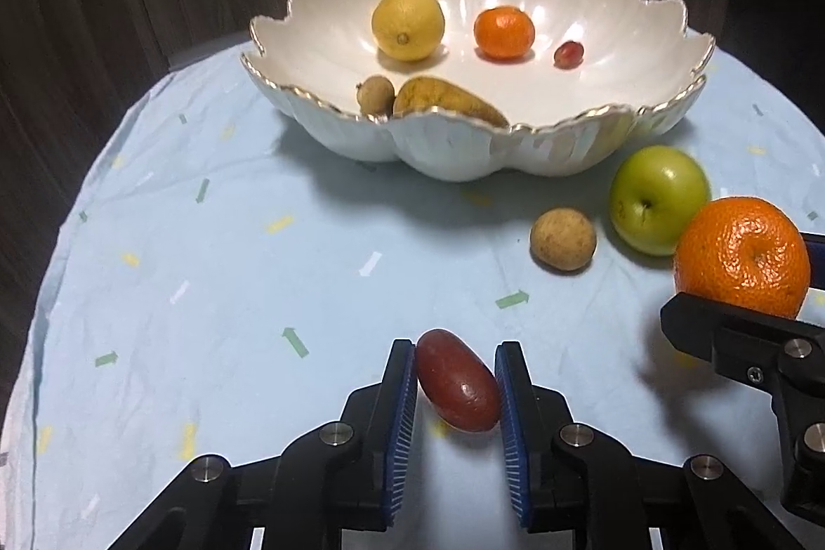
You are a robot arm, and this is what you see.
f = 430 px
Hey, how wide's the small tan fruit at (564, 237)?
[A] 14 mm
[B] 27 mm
B

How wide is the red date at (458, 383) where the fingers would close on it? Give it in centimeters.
1.7 cm.

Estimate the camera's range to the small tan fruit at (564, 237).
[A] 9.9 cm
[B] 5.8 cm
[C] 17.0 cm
C

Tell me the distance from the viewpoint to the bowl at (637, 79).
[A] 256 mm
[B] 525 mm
A

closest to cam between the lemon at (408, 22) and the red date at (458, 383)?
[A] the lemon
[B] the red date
B

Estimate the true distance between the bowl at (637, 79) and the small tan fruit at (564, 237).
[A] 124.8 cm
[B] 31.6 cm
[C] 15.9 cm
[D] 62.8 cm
C

